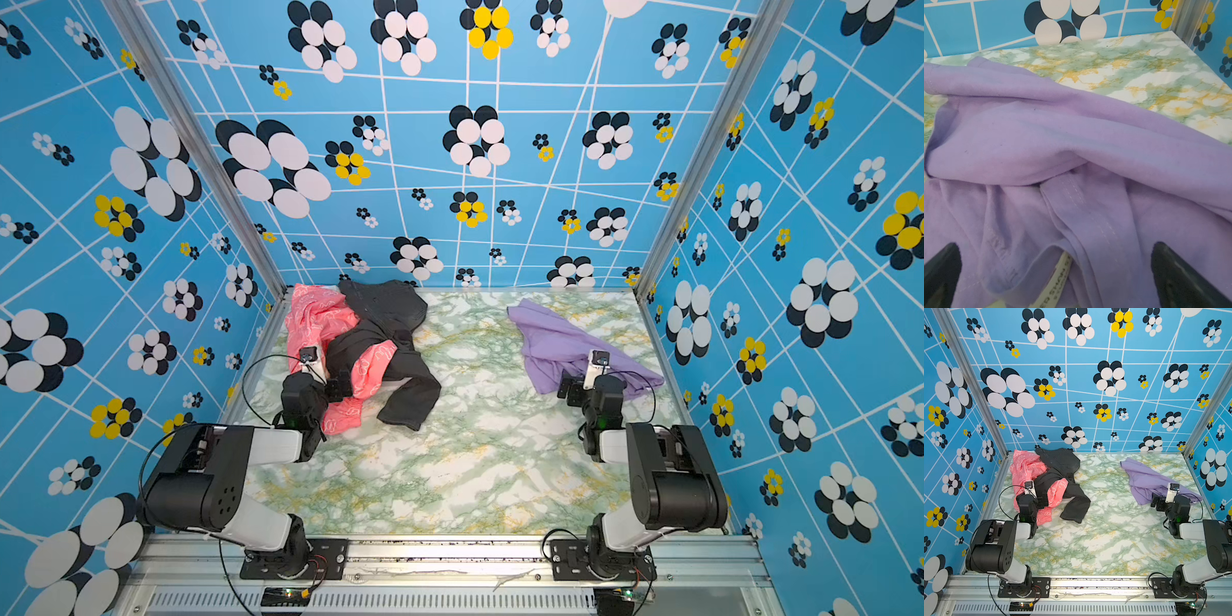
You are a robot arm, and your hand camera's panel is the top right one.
Query: In the camera's picture, would you move the gripper up or down to point at the small white tag seen at x=1057, y=286?
1: down
2: up
Result: 1
Query: Sideways distance, fingertips to the small white tag seen at x=1057, y=286, in mm?
Result: 3 millimeters right
